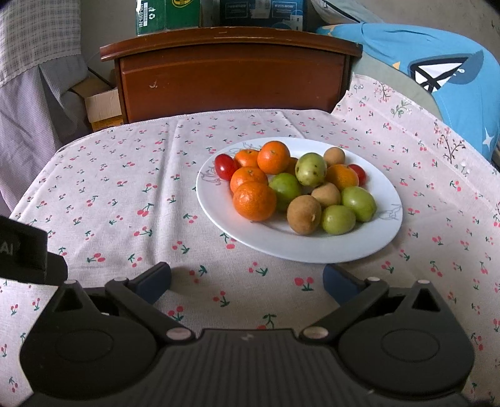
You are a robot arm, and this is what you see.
How wide does the dull olive-brown oval fruit at pixel x=304, y=209 measure? Measure in centimetres. 2.5
